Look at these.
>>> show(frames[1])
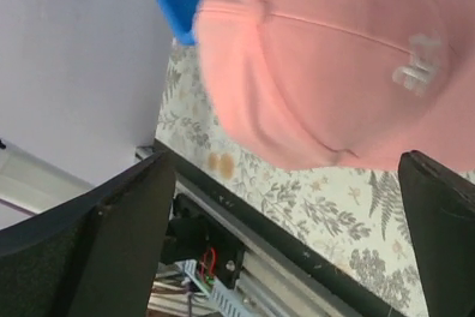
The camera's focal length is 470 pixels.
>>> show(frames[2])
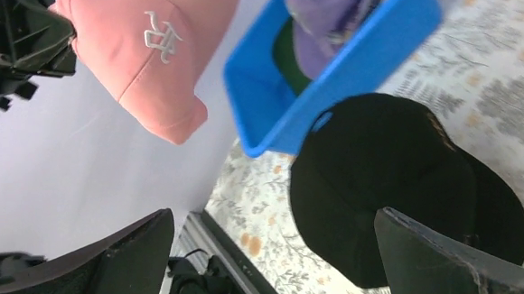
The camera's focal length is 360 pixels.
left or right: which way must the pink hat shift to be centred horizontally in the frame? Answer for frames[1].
left
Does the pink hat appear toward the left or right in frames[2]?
left
